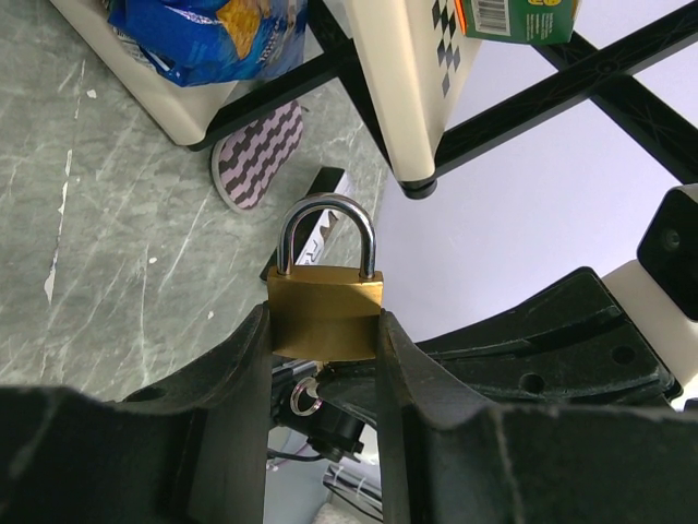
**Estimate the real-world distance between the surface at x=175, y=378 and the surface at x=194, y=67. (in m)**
0.238 metres

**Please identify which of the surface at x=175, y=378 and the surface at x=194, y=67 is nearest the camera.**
the surface at x=175, y=378

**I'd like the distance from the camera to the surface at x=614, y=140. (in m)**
0.699 metres

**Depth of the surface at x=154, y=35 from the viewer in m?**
0.232 metres

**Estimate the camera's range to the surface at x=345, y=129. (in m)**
0.638 metres

